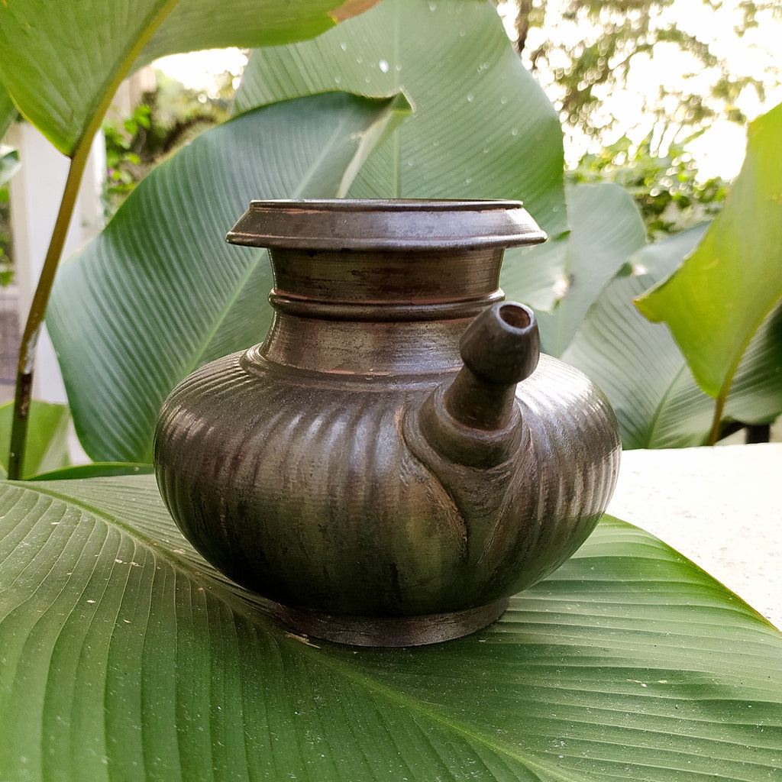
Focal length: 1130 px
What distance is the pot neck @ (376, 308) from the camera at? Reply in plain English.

13.2in from the camera.

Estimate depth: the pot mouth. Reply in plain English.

Approximately 12.7in.

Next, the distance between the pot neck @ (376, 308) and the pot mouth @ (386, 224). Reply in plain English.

1.0in or so.

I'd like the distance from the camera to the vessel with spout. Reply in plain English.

Depth: 12.5in.

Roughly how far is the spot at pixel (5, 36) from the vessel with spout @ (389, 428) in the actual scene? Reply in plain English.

Best guess: 7.9in.

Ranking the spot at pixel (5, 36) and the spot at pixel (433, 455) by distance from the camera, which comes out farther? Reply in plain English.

The spot at pixel (5, 36), I'd say.

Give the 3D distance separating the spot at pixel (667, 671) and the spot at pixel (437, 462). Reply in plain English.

It's about 4.4in.

